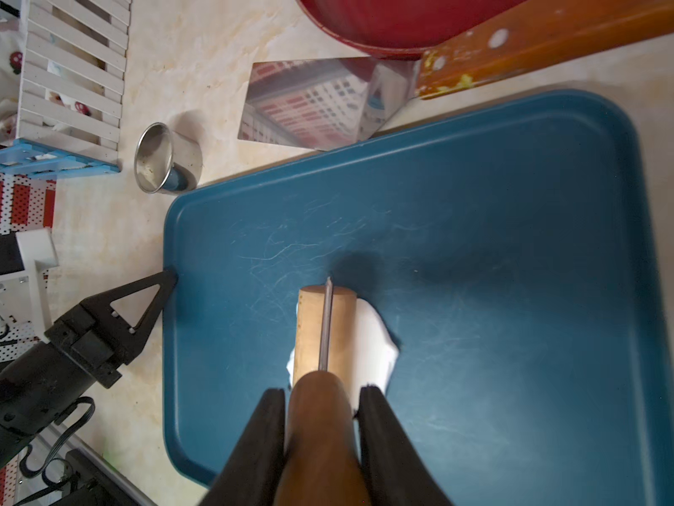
<question>How much further from the camera does the spot at x=96, y=289 appear to be than the spot at x=511, y=450, in centimeters? Just the number.</question>
<answer>21.0</answer>
<question>which one closer to camera, the spot at x=113, y=128 or the spot at x=96, y=348?</question>
<answer>spot at x=96, y=348</answer>
<question>Check if the spot at x=333, y=76 is closer to camera than the spot at x=117, y=252. Return a boolean.</question>
<answer>True</answer>
<question>Find the distance between the spot at x=333, y=76 and the spot at x=117, y=252. (in centimeters) Just the number.</question>
<answer>34.3</answer>
